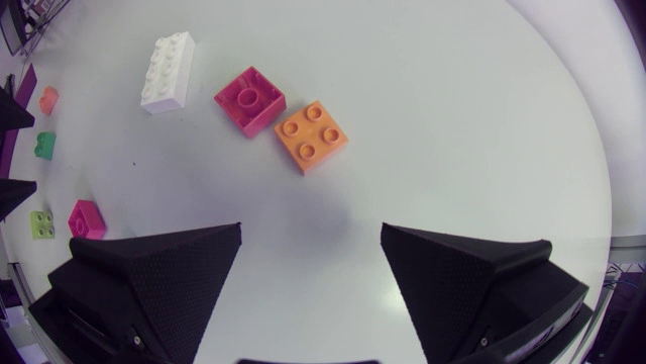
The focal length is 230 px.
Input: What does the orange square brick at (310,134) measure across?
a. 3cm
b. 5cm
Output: a. 3cm
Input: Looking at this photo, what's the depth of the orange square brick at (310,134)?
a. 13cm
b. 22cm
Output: a. 13cm
